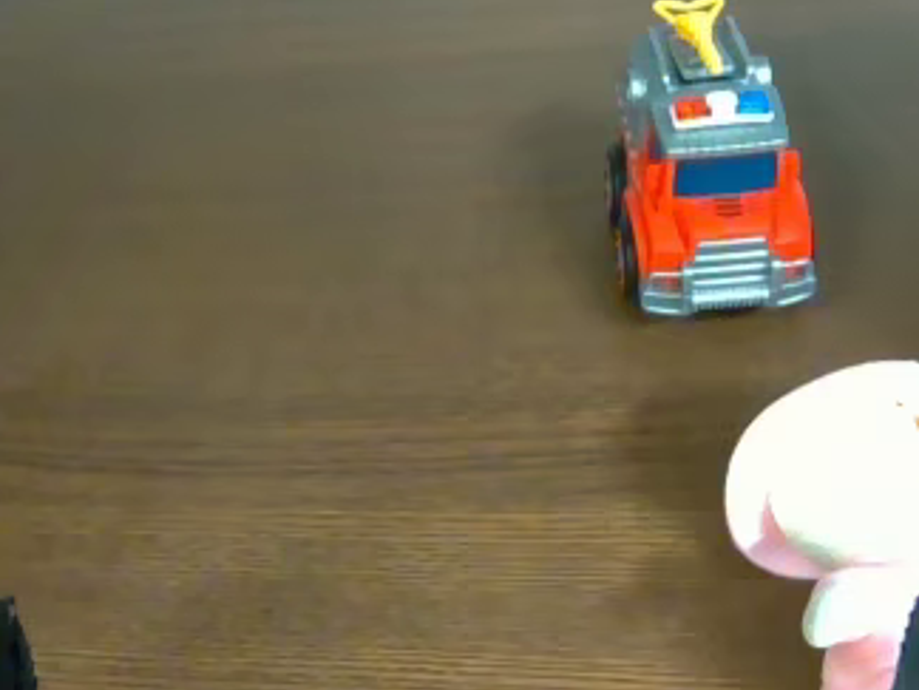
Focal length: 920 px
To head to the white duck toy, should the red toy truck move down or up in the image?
down
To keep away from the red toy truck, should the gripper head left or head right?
left
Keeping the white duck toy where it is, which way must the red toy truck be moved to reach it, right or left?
right
